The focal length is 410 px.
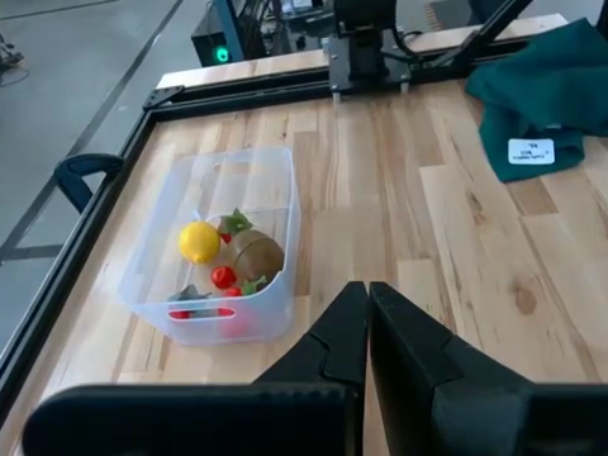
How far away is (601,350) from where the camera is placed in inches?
12.29

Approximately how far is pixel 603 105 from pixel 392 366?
1.831 ft

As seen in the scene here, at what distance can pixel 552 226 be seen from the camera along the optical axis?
40.6cm

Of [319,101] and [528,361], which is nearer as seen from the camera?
[528,361]

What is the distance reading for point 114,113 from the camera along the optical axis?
9.125 ft

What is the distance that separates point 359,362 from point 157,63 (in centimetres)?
357.9

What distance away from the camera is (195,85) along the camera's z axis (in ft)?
2.511

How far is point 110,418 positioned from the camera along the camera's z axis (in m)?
0.036

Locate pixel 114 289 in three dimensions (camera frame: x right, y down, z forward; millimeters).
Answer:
(-210, 69, 474)

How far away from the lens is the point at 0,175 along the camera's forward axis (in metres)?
2.519

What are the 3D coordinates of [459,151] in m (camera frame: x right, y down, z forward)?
(0.201, -0.099, 0.516)

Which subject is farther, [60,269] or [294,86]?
[294,86]

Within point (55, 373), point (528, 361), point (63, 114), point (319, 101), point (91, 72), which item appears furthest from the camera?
point (91, 72)

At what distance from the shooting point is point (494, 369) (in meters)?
0.060

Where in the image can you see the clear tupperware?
(213, 247)

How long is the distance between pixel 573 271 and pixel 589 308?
40 millimetres

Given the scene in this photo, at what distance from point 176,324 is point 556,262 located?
0.363m

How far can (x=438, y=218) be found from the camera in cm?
44.6
